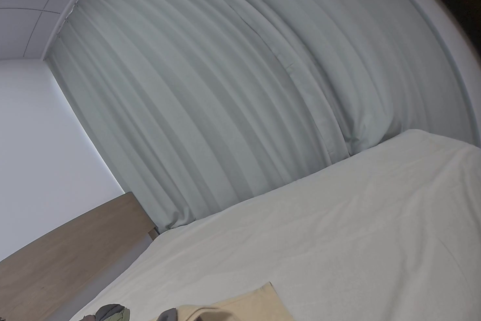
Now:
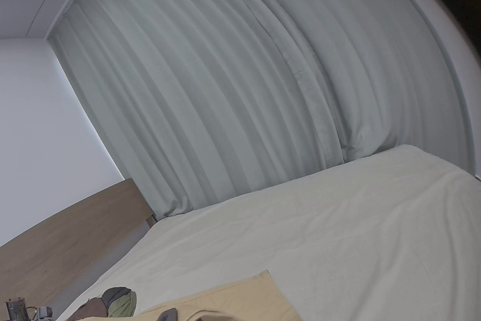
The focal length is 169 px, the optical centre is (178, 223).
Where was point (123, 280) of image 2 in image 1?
[119, 297]
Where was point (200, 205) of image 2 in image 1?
[202, 215]
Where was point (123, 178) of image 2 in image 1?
[123, 191]
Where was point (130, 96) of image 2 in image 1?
[124, 109]
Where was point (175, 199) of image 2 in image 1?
[177, 210]
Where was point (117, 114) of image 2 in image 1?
[114, 128]
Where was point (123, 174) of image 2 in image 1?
[123, 187]
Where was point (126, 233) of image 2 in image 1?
[127, 248]
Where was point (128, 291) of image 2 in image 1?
[122, 309]
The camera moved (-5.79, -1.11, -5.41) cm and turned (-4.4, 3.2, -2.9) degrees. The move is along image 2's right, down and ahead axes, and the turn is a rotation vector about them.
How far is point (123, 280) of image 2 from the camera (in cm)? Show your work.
Same point in image 1: (119, 297)
Lens distortion: too large to triangulate
Depth ≈ 78.0 cm
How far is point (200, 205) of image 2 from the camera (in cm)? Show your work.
Same point in image 1: (202, 215)
Lens distortion: small
Corrected for the turn = (202, 215) rotated by (4.4, -3.2, 2.9) degrees = (193, 203)
Parallax in x = 193 - 200 = -7 px, too small to triangulate
Depth ≈ 133.2 cm
